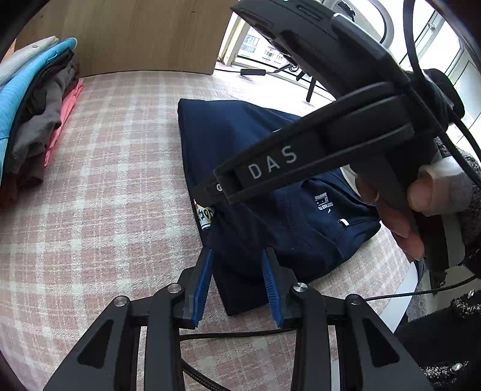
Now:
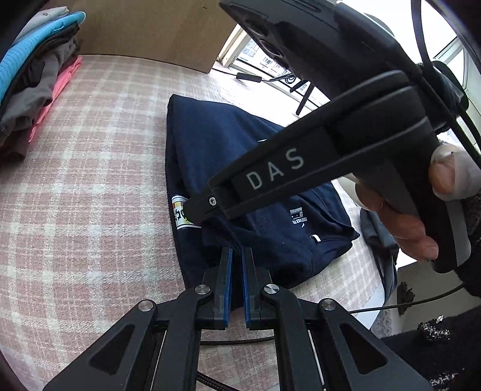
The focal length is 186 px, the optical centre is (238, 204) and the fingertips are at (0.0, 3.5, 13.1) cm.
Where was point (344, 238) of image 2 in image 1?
[373, 219]
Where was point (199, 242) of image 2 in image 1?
[224, 240]
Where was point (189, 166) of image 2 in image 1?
[202, 165]
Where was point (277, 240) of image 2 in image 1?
[304, 229]
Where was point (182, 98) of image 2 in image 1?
[190, 101]
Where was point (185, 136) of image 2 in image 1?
[196, 138]
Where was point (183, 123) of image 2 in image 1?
[193, 125]
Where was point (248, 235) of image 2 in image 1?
[273, 225]
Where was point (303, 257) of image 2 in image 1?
[331, 242]
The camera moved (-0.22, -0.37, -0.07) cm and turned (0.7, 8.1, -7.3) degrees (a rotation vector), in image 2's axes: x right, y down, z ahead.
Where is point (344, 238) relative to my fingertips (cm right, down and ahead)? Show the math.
In image 1: (373, 219)
Lens distortion: too large to triangulate
Depth ≈ 25.4 cm
Right of the camera ≈ 16.9 cm
Down from the camera ≈ 5.4 cm
From the fingertips = (right, down, depth) − fingertips = (16.9, 5.4, 25.4) − (0.0, 3.5, 13.1) = (16.9, 1.9, 12.3) cm
Between the fingers? no
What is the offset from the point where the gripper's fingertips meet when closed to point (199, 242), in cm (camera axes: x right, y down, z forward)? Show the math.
In image 1: (224, 240)
Lens distortion: small
Corrected for the turn = (224, 240) rotated by (-0.7, -8.1, 7.3) degrees = (192, 239)
Shift in x = 192 − 199 = -7 px, too small to triangulate
Depth ≈ 13.7 cm
Right of the camera = (x − centre x) × depth / focal length = (199 − 238) × 13.7 / 186 = -2.9 cm
Down from the camera = (y − centre y) × depth / focal length = (242 − 204) × 13.7 / 186 = 2.8 cm
From the fingertips = (right, down, depth) − fingertips = (-2.9, 2.8, 13.7) − (0.0, 3.5, 13.1) = (-2.9, -0.7, 0.6) cm
Between the fingers? maybe
